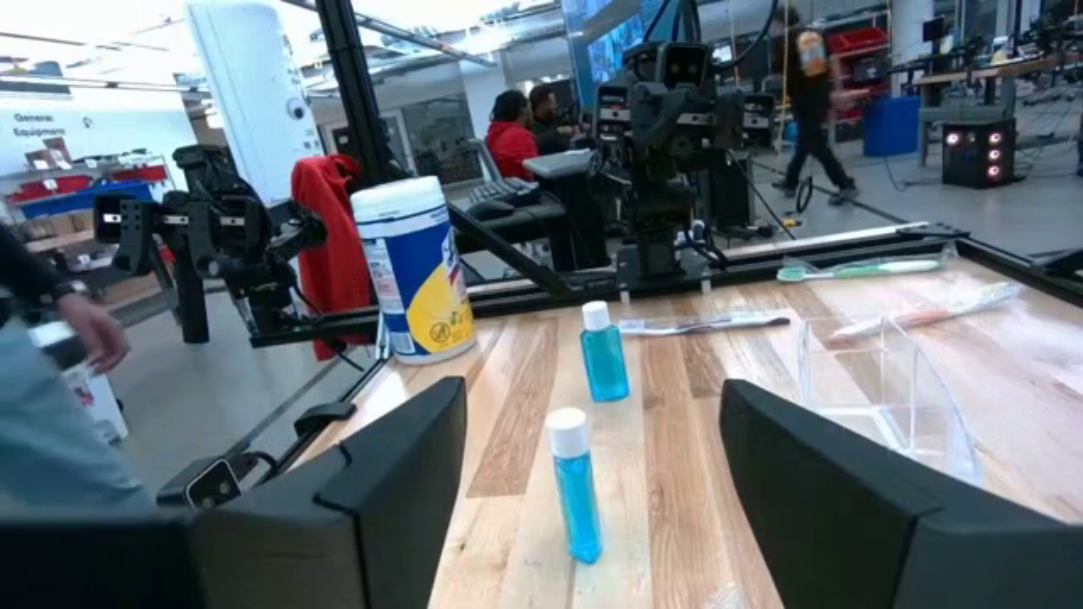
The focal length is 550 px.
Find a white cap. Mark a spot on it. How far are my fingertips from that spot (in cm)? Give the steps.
Where the fingertips would meet: at (595, 400), depth ≈ 10.9 cm
White cap: at (566, 422), depth ≈ 31.2 cm
Ahead = object depth − fingertip depth = 31.2 − 10.9 = 20.3 cm
Right of the fingertips ≈ 0.3 cm
Down from the fingertips ≈ 4.7 cm
Straight-line distance = √(ahead² + right² + down²) = √(20.3² + 0.3² + 4.7²) = 20.8 cm
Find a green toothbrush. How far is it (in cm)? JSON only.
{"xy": [791, 273], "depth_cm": 70.5}
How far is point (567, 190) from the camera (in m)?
1.21
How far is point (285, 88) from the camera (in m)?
4.09
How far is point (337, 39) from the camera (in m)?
0.69
